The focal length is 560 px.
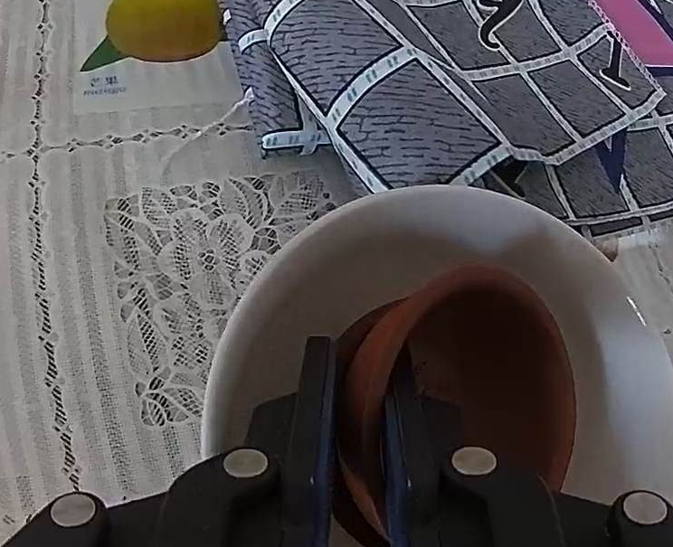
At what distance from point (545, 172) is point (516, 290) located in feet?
0.303

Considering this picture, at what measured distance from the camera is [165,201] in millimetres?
179

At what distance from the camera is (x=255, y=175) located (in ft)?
0.619

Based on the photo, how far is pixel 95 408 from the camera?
0.484 feet

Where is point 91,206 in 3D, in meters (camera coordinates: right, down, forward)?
(-0.081, -0.021, 0.171)

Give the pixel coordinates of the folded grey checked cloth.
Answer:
[454, 55]

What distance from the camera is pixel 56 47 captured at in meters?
0.191

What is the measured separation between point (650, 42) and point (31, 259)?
29.5 cm

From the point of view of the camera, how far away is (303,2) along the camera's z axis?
164 millimetres

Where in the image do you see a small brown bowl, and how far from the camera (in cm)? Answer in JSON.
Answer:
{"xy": [481, 363], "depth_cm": 13.4}

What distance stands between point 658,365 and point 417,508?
96 millimetres

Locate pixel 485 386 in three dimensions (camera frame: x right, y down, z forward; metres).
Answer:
(0.037, 0.029, 0.134)

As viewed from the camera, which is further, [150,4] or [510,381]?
[150,4]

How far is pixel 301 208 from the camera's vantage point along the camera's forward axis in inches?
7.36

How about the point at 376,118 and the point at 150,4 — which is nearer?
the point at 376,118

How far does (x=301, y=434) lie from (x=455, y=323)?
61 mm

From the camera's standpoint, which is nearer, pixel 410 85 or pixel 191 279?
pixel 410 85

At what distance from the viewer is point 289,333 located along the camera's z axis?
12.1 cm

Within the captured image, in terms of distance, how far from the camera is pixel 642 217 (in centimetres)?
21.8
